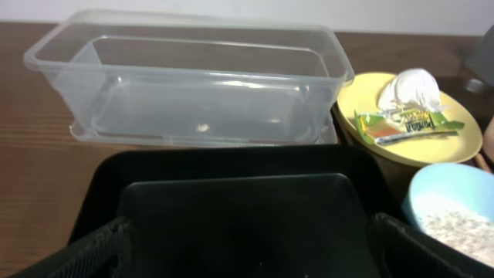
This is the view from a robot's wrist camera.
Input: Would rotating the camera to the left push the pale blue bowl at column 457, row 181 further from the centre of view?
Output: yes
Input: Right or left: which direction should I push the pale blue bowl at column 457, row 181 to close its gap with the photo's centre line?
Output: left
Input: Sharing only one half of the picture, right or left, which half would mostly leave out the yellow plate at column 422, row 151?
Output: left
